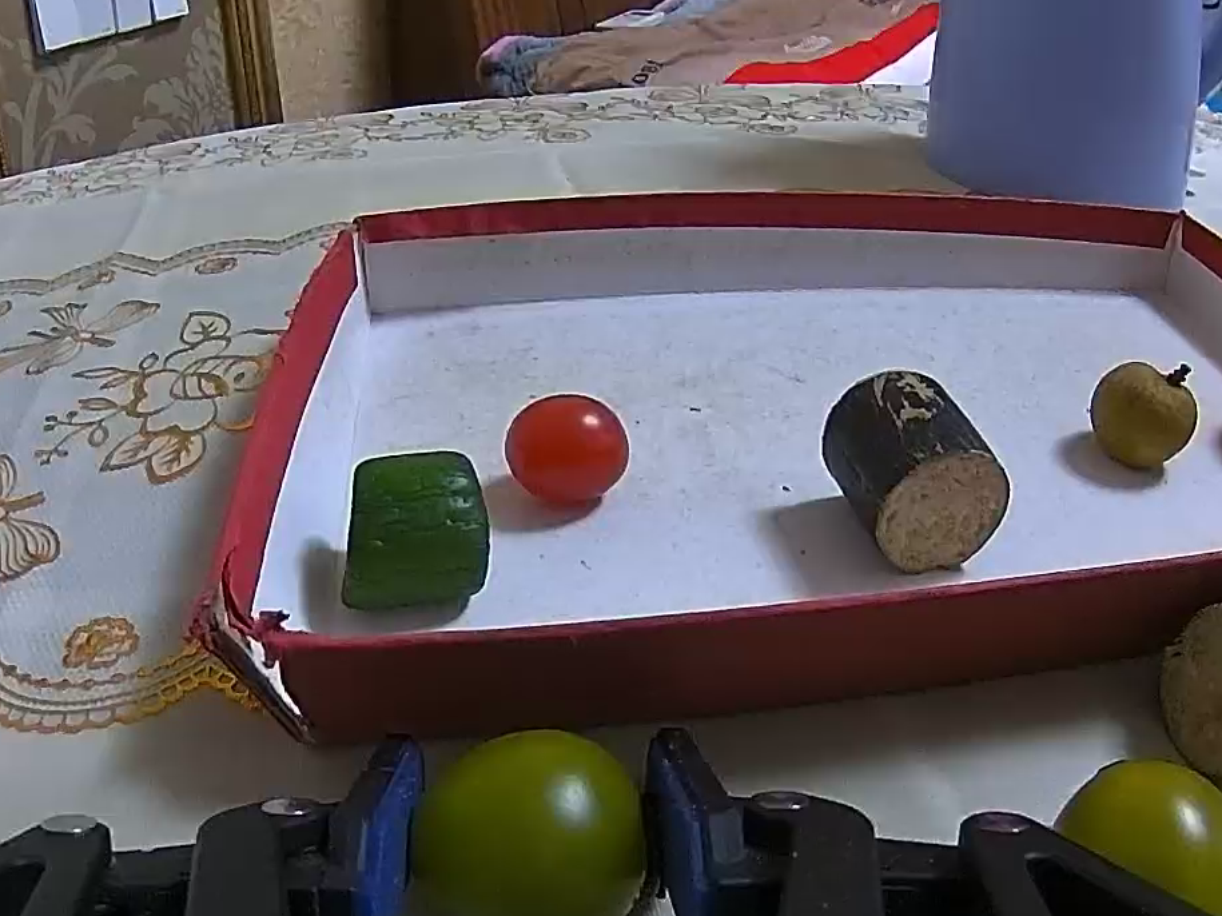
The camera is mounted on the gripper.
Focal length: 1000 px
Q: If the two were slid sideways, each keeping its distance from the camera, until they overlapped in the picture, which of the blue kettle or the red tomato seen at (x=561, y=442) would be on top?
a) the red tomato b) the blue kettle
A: a) the red tomato
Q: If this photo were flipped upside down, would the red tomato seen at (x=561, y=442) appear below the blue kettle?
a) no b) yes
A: a) no
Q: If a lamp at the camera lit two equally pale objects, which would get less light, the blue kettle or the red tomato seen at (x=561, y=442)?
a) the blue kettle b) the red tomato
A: a) the blue kettle
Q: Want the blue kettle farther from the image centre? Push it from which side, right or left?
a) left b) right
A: a) left
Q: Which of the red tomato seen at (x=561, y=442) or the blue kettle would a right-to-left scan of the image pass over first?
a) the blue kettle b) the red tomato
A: a) the blue kettle
